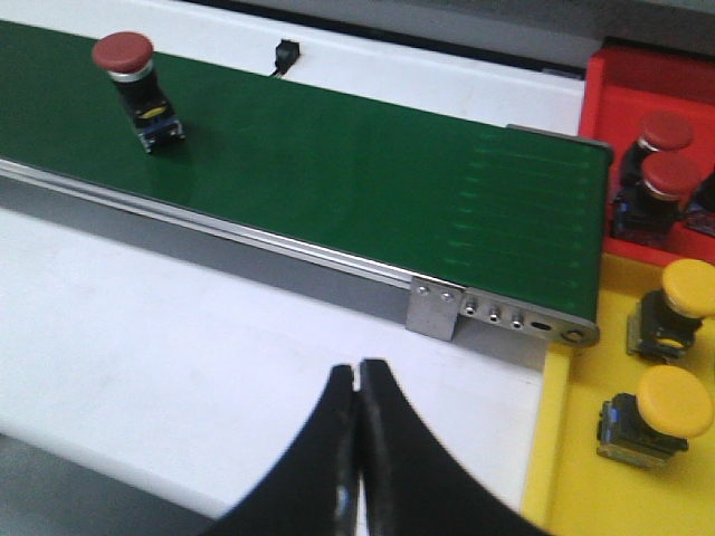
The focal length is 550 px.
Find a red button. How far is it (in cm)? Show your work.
Position in the image: (125, 53)
Endpoints: (93, 52), (152, 52)
Span in pixels = 152 - 93 = 59 px
Real span ~ 3.7 cm
Depth = focal length * real span / span in pixels = 550 * 3.7 / 59 = 34.5 cm
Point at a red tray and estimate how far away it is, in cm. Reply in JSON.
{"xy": [631, 83], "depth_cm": 53.9}
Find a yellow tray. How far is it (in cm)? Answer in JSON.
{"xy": [579, 494], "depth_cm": 33.1}
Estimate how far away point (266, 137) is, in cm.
41.2
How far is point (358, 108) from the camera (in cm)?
42.9
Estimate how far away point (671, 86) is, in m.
0.53
